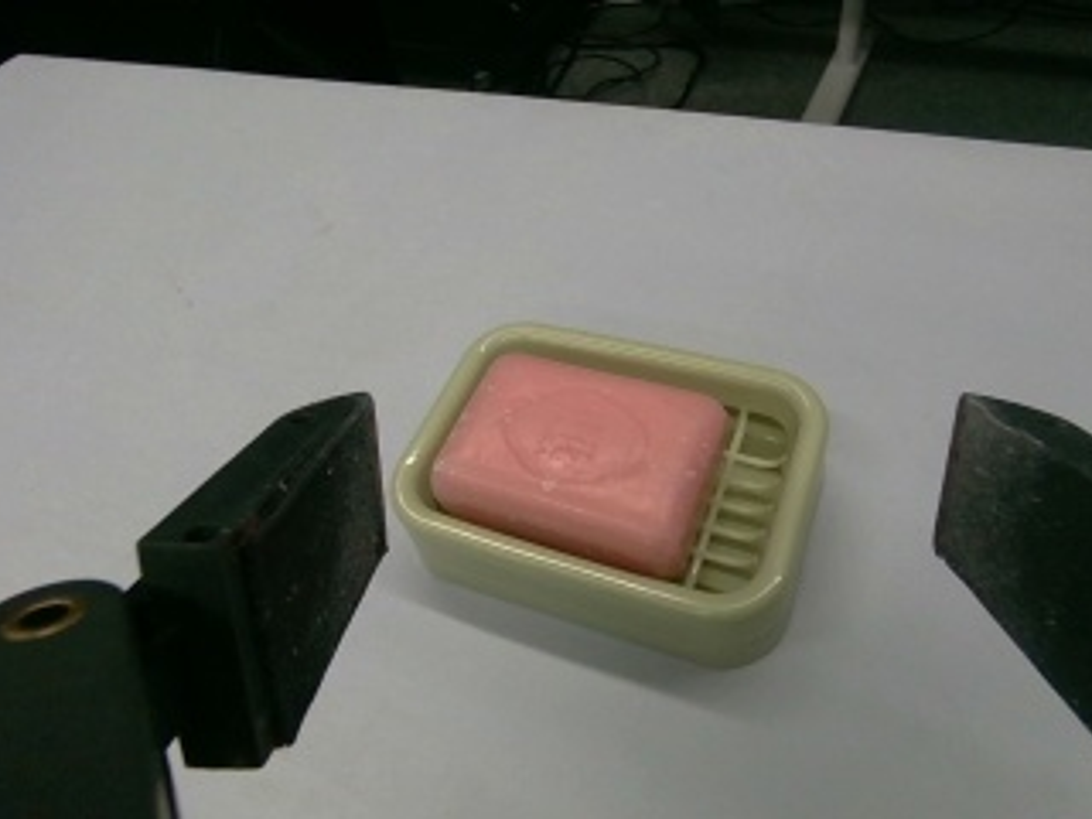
Quick check: width of the pink soap bar? Report lengths in cm.
Answer: 5.2 cm
I'm curious how wide the soap dish is. Report lengths in cm.
Answer: 12.2 cm
Guess the length of the pink soap bar. Report lengths in cm.
Answer: 7.5 cm
Say how far the pink soap bar seen at <578, 458> is from the soap dish seen at <708, 615>. Report lengths in cm.
Answer: 5.4 cm
The pink soap bar is how far from the camera? Report lengths in cm.
Answer: 20.7 cm
